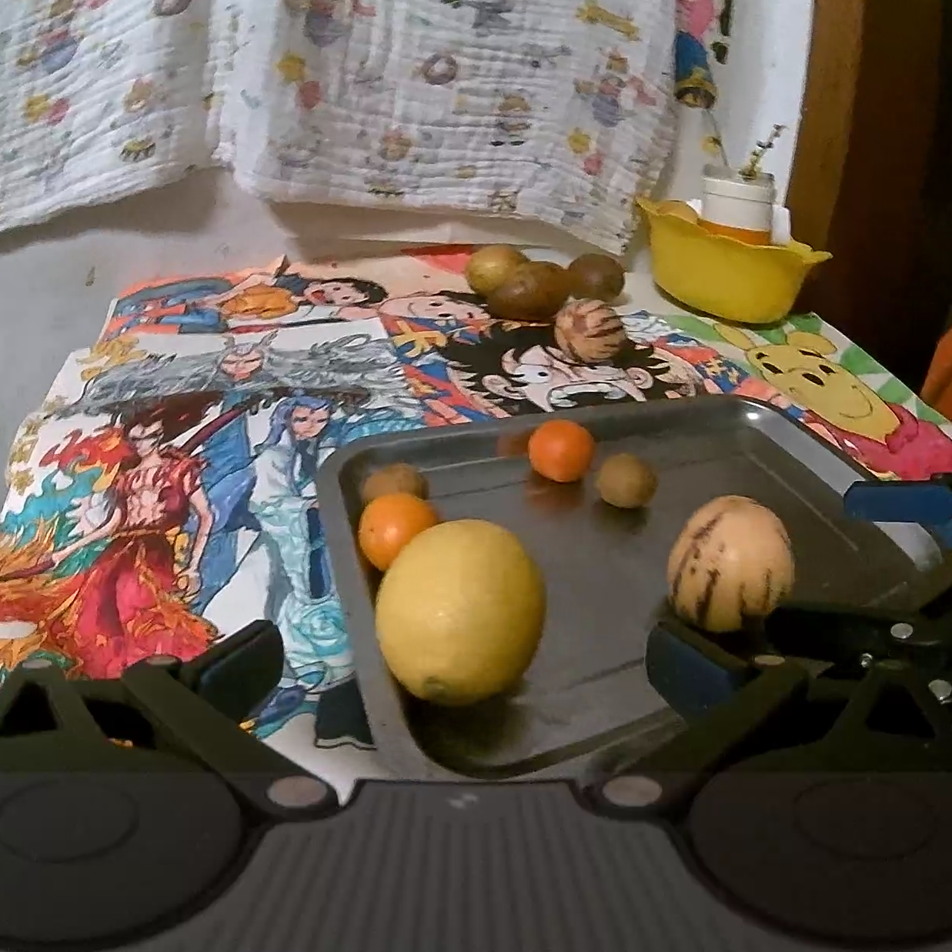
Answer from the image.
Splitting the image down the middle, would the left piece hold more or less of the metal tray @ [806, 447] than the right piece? less
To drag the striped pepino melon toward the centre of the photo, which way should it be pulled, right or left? left
